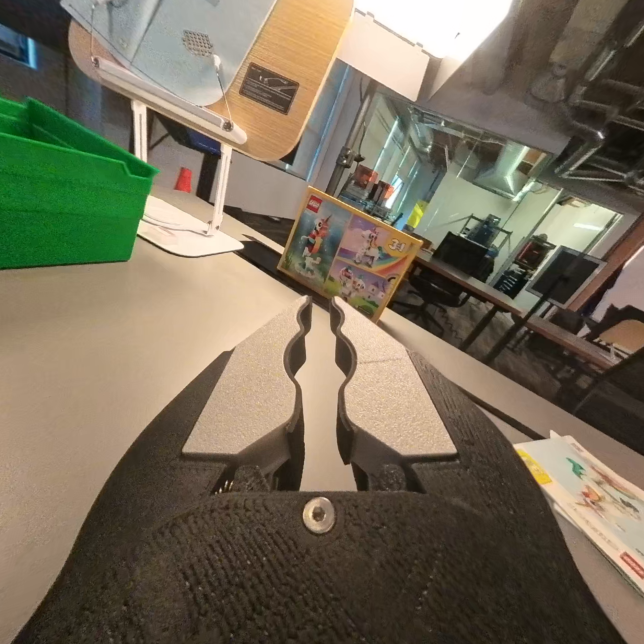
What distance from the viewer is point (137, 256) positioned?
324mm

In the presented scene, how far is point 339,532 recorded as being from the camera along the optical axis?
4.8 centimetres

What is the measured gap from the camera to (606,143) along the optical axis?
3.741 meters

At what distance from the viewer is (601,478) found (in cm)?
31.8

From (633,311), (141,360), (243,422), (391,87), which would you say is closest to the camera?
(243,422)

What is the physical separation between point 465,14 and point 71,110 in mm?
2826

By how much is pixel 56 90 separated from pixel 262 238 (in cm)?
260.7

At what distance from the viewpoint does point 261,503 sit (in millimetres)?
51

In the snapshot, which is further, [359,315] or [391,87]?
[391,87]

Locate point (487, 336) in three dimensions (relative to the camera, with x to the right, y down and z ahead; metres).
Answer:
(2.341, 0.208, 3.937)

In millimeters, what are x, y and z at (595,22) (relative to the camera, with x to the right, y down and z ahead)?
(2258, -2467, 2311)

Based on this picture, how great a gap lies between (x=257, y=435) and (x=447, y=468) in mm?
45

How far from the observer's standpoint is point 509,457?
6.3 cm

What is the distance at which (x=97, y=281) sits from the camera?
0.257 m

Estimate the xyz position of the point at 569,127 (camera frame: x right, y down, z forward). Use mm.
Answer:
(3197, -2513, 3605)

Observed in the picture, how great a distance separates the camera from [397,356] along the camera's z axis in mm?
93

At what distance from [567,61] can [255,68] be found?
4.242 metres

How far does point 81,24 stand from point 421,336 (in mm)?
654

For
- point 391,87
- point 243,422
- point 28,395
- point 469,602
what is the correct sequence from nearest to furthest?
point 469,602 → point 243,422 → point 28,395 → point 391,87

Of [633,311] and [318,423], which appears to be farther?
[633,311]

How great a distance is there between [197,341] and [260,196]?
4.349 m

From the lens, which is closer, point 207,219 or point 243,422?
point 243,422

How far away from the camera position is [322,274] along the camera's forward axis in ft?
1.476
